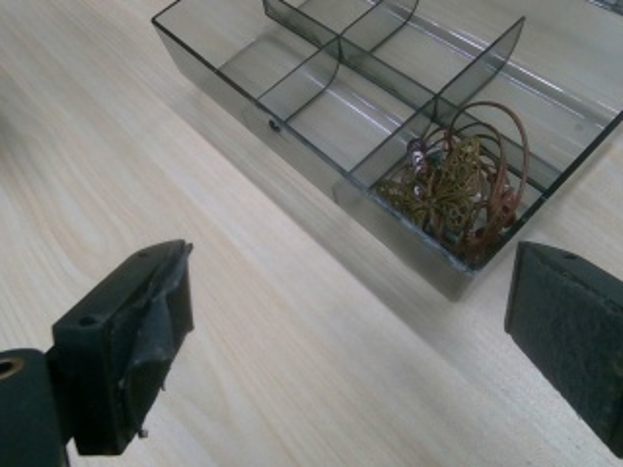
Question: Tell me how far it is between the spot at pixel (104,71) and the box seen at (287,96). (Unit: meters)
Answer: 0.124 m

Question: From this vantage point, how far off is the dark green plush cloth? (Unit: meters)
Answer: The camera can't see the dark green plush cloth from here.

